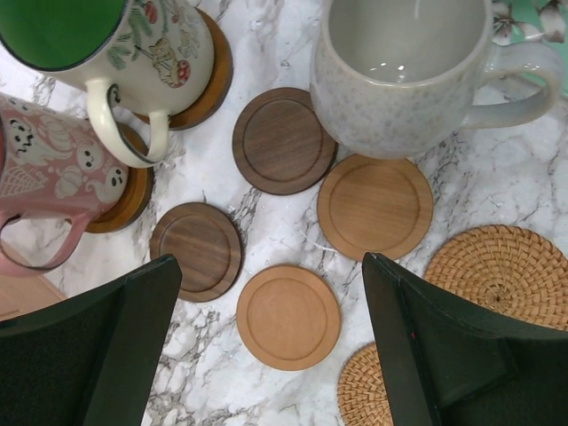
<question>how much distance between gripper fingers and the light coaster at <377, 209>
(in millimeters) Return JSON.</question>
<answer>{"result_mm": 151}</answer>
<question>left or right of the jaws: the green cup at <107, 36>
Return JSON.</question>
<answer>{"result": "left"}</answer>
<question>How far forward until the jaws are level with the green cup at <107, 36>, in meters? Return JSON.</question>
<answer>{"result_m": 0.120}</answer>
